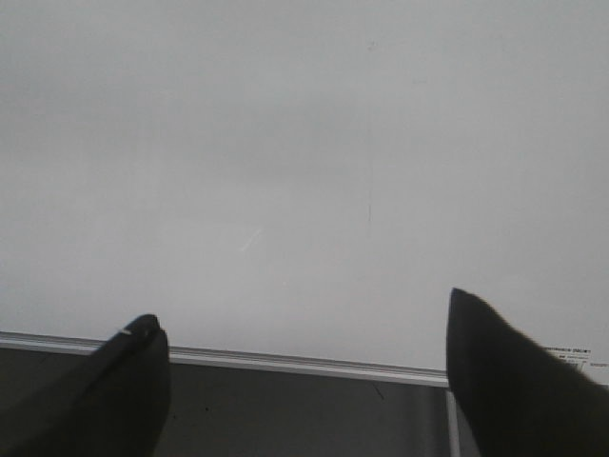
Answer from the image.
gripper pushed 43 cm where it points... still short of the whiteboard at pixel x=278, y=176? Reply YES or NO. NO
Test item: indicate whether the whiteboard at pixel x=278, y=176 is located left or right of the gripper. Tell me briefly. Confirmed: left.
